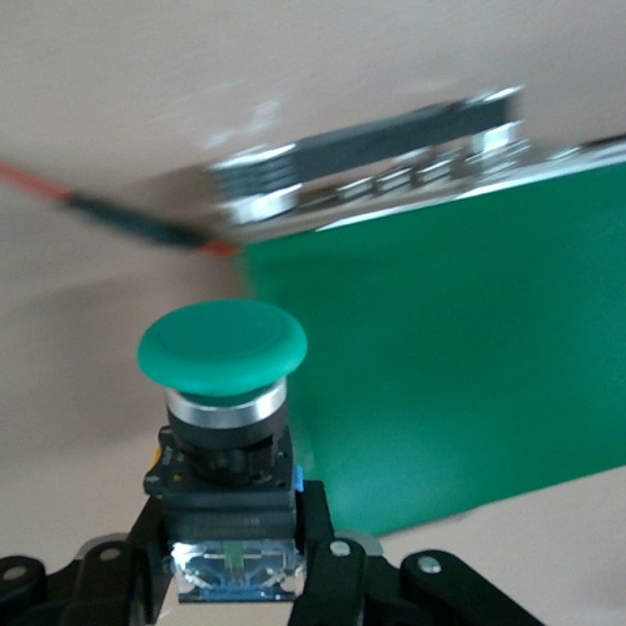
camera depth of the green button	11 cm
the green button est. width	4 cm
